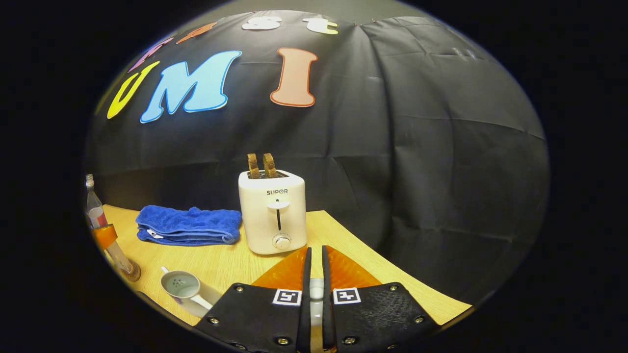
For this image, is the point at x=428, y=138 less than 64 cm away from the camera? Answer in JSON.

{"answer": true}

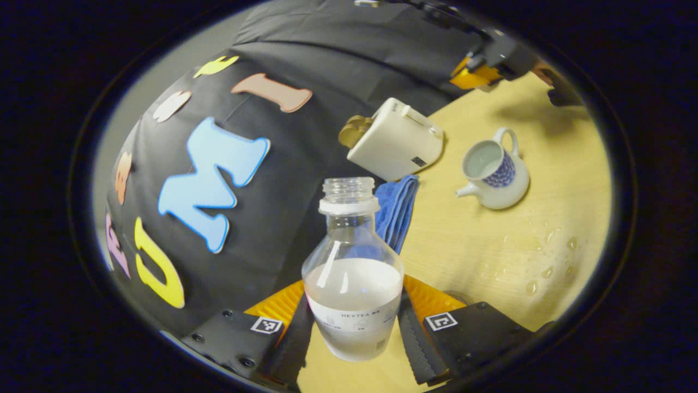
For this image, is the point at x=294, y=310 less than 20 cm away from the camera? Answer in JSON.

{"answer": true}

